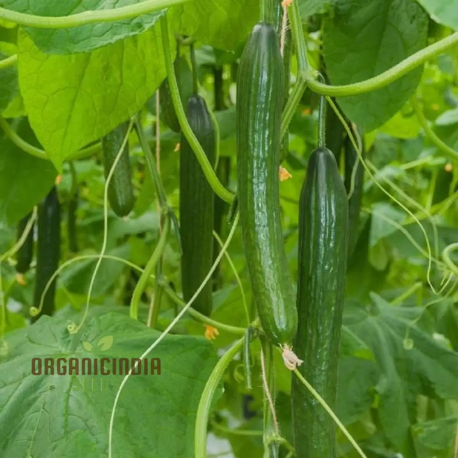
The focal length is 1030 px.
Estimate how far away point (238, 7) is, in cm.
115.8
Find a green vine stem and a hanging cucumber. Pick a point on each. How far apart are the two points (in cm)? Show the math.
Green vine stem: at (185, 123), depth ≈ 101.5 cm
Hanging cucumber: at (264, 182), depth ≈ 85.8 cm
Gap across the image ≈ 9.8 cm
Depth gap = 101.5 - 85.8 = 15.7 cm
Distance = √(gap across the image² + depth gap²) = √(9.8² + 15.7²) = 18.5 cm
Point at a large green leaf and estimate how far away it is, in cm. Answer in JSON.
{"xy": [86, 89], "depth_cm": 110.5}
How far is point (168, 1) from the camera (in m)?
0.87
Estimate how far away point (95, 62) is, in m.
1.10
